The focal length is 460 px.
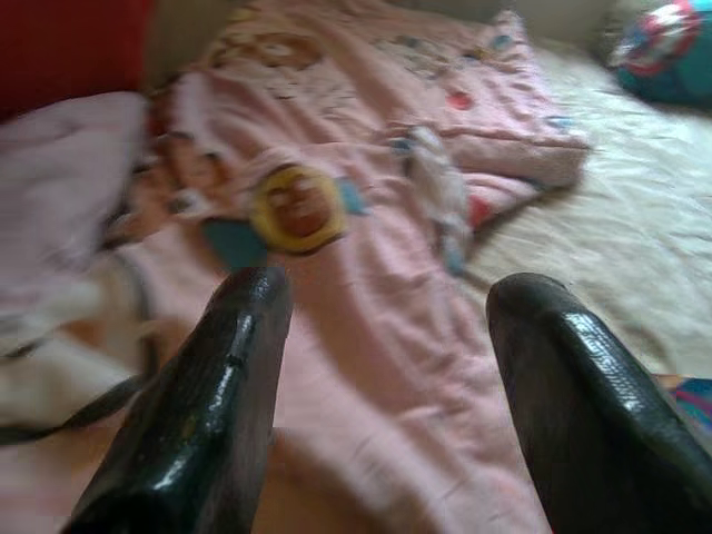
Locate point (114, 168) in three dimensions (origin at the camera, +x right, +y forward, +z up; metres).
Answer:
(-0.213, 0.389, 0.088)

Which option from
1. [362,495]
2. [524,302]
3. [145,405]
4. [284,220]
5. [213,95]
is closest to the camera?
[145,405]

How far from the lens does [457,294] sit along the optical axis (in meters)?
0.362

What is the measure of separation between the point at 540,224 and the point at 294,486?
432mm

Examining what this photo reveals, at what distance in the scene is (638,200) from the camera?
0.643 m

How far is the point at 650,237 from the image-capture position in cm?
56.5

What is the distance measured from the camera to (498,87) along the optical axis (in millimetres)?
840

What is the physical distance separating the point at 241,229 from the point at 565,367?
0.877 feet

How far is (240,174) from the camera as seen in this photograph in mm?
319

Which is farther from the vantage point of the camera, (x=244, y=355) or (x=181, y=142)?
(x=181, y=142)

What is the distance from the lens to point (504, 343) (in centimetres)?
9.7

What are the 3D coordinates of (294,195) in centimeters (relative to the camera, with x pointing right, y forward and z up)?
(-4.5, 31.7, 5.2)

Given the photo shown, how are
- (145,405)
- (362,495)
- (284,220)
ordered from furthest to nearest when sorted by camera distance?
(284,220)
(362,495)
(145,405)

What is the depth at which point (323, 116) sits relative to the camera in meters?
0.578

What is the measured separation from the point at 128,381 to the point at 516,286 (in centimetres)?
20.8

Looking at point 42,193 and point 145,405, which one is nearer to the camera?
point 145,405

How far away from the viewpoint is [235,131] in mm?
507

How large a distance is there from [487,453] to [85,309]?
25.5cm

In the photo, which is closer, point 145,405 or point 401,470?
point 145,405

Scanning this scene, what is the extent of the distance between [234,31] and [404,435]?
32.77 inches

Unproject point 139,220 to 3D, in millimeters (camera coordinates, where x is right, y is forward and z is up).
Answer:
(-172, 352, 38)

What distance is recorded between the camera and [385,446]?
0.238 m

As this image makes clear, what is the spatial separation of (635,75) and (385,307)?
3.468 ft
